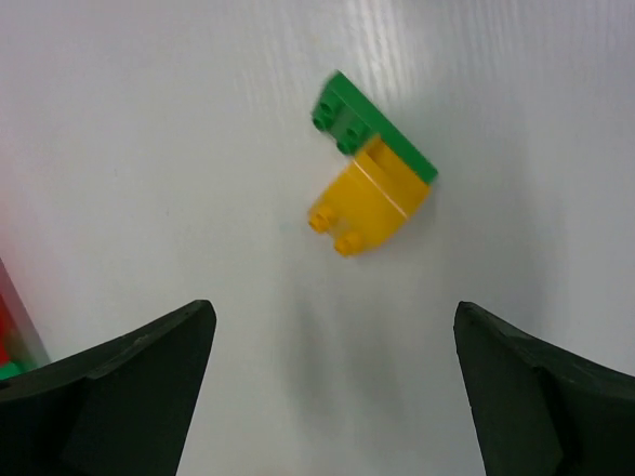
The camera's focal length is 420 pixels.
(1) How far forward, along the gripper's axis, is the green lego at pixel (373, 130) from the tips of the jaws?
Solution: 7.7 centimetres
(2) Along the approach direction, how far must the gripper still advance to reach the yellow lego at pixel (368, 208)?
Solution: 4.5 centimetres
(3) left or right to line up w/ the green lego at pixel (373, 130)?
Solution: Right
(4) The yellow lego at pixel (368, 208), left of the hand or right of it?
Solution: Right
